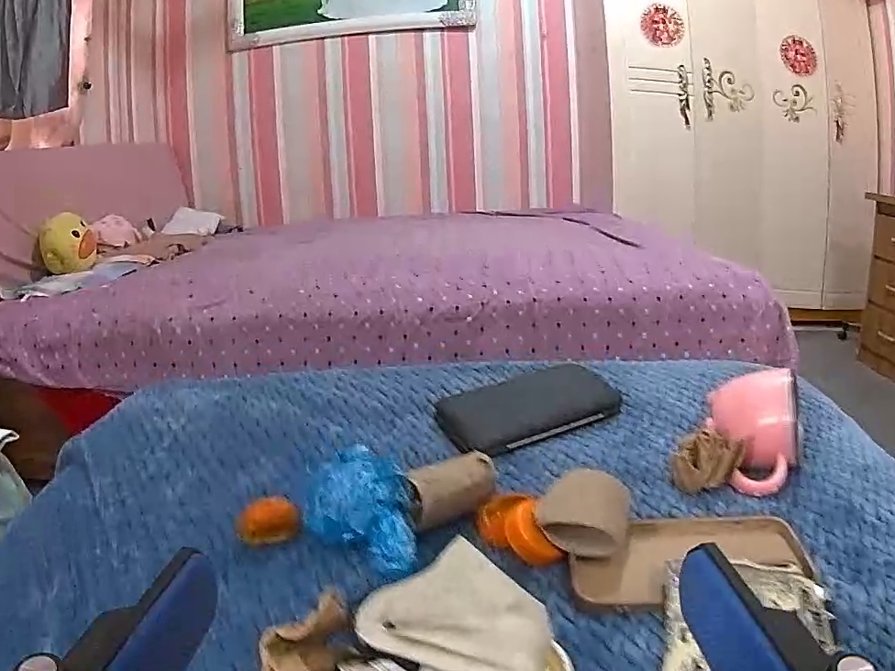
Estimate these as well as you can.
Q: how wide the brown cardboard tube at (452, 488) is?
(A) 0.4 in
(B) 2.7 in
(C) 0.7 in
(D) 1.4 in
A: D
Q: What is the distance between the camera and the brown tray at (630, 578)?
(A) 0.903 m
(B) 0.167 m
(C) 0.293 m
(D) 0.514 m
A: C
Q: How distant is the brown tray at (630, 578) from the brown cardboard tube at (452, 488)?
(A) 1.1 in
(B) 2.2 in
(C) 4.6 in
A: C
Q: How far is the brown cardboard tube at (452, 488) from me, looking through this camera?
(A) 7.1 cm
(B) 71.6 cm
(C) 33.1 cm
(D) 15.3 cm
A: C
